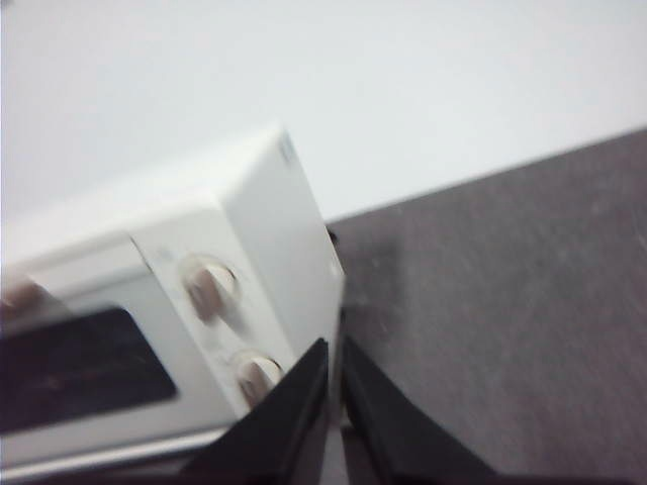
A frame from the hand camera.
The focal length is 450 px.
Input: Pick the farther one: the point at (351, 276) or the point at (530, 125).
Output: point at (530, 125)
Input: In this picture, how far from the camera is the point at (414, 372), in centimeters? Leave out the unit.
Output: 37.8
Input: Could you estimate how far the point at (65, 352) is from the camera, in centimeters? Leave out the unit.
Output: 33.3
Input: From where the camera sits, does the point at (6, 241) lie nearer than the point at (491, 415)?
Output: no
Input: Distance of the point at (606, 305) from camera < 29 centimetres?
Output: no
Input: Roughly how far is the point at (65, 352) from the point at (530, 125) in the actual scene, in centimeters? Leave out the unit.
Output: 64.3
